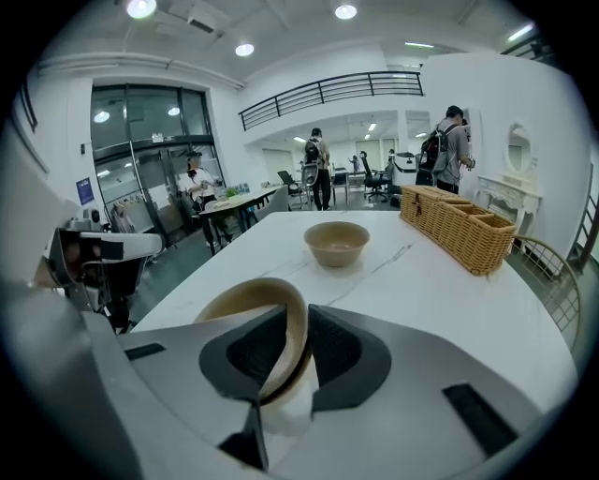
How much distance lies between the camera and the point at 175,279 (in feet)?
5.552

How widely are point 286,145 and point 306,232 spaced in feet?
22.364

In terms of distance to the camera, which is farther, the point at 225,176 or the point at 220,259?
the point at 225,176

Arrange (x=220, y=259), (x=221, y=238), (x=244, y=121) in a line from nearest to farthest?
(x=220, y=259)
(x=221, y=238)
(x=244, y=121)

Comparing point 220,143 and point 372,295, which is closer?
point 372,295

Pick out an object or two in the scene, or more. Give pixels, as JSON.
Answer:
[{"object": "wicker basket", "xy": [459, 224]}]

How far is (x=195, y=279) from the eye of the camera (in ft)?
0.854

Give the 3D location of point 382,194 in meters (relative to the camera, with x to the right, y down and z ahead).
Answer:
(2.015, -1.035, 3.065)

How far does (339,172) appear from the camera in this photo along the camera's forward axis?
108.16 inches

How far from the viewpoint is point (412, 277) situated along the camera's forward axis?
0.190m

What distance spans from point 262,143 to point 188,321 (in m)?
6.516

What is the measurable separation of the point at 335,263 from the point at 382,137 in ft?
26.663

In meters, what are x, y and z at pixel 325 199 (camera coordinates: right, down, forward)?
(0.526, -0.769, 2.778)

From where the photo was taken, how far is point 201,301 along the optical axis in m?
0.207

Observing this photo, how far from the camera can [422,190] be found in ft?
0.959

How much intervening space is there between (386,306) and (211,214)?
1601 mm

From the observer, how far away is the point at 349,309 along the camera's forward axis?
0.166 m

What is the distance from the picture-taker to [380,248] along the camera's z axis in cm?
27.2
